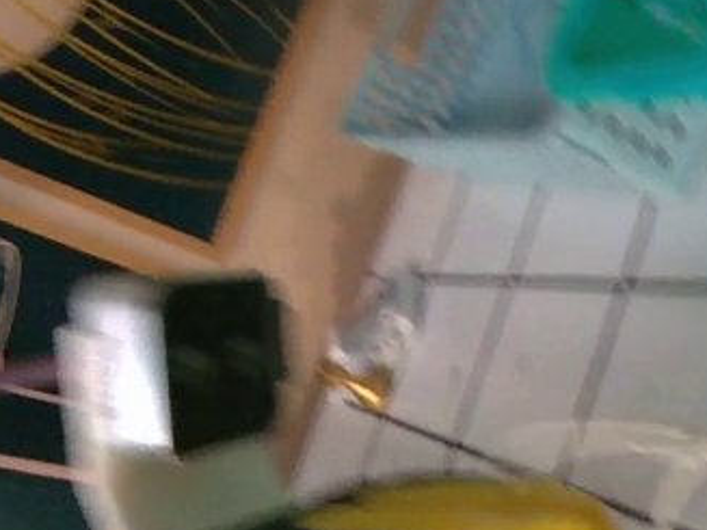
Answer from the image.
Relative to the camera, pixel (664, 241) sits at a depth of thirty-nine centimetres.
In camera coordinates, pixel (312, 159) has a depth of seventy-five centimetres.
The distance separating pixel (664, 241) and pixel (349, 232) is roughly forty centimetres.
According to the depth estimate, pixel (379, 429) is fifty-seven centimetres from the camera.
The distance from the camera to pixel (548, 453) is forty-one centimetres.
